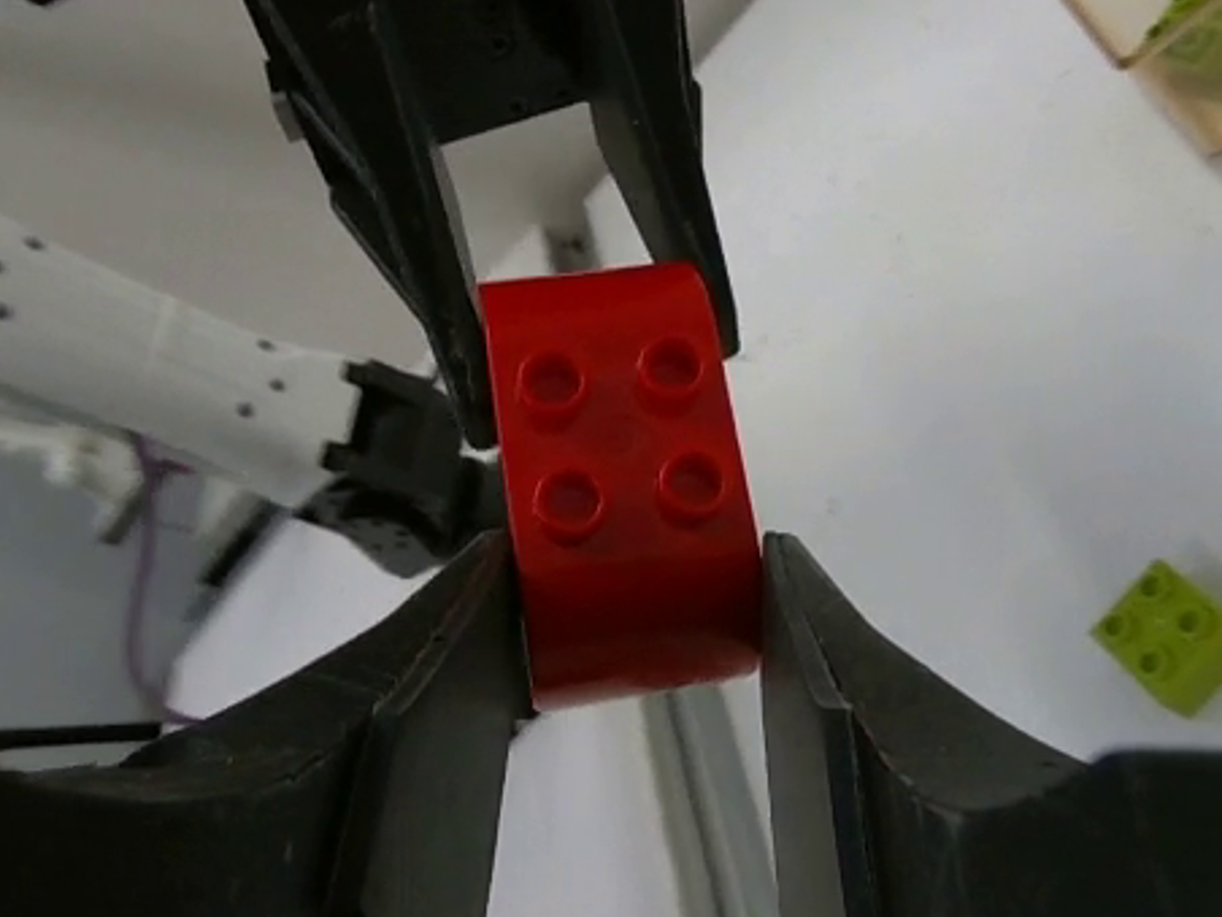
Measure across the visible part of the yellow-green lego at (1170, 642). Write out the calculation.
Actual size ≈ 3.1 cm
Edge pixels: (1135, 680), (1211, 599)
Apparent size = √((1211 − 1135)² + (680 − 599)²) = 111 px
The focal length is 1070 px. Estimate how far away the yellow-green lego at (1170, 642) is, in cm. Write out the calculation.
Distance = focal length × actual size / apparent size = 1070 × 3.1 / 111 = 29.9 cm
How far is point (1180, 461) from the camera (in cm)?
34.2
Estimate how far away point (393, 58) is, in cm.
15.8
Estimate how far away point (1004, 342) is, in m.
0.420
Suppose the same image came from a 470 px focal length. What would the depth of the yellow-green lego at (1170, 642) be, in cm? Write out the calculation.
Distance = focal length × actual size / apparent size = 470 × 3.1 / 111 = 13.1 cm
